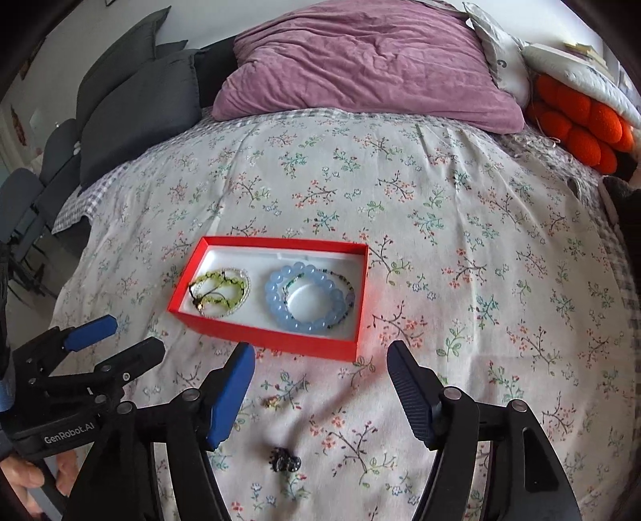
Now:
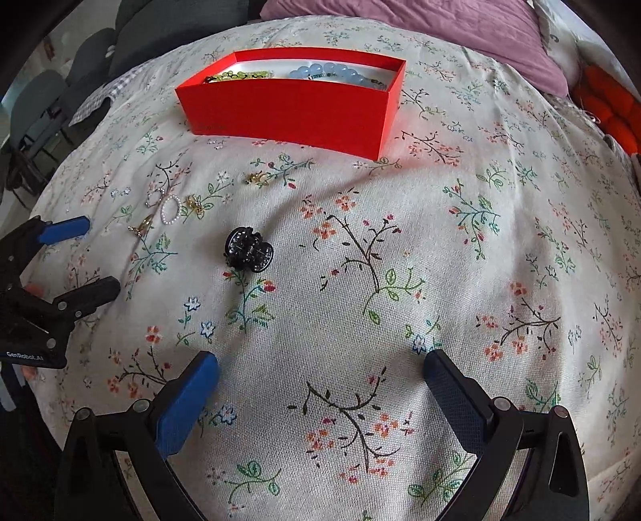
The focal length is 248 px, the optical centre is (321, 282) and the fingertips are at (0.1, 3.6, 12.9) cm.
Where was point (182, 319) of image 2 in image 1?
[253, 495]
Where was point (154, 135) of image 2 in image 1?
[158, 330]
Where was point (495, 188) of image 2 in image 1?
[453, 356]
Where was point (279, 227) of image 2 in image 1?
[299, 442]
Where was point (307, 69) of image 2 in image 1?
[279, 275]
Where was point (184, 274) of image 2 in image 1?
[242, 470]
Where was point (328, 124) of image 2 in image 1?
[312, 352]
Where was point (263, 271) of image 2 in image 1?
[297, 470]
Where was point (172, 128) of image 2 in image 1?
[172, 321]
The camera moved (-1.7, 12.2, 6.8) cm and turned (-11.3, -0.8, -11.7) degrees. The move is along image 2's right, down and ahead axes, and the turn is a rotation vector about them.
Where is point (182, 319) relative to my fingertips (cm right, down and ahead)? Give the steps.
In image 1: (253, 495)
Lens distortion: too large to triangulate
Depth ≈ 11.8 cm
Right of the camera ≈ -7.5 cm
Down from the camera ≈ 2.0 cm
From the fingertips = (right, down, depth) - fingertips = (-7.5, 2.0, 11.8) - (0.1, 3.6, 12.9) = (-7.6, -1.6, -1.1) cm
Between the fingers? no
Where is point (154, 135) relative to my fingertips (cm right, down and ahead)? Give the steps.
In image 1: (158, 330)
Lens distortion: too large to triangulate
Depth ≈ 18.2 cm
Right of the camera ≈ -17.7 cm
Down from the camera ≈ -15.5 cm
From the fingertips = (right, down, depth) - fingertips = (-17.7, -15.5, 18.2) - (0.1, 3.6, 12.9) = (-17.8, -19.1, 5.3) cm
Between the fingers? no
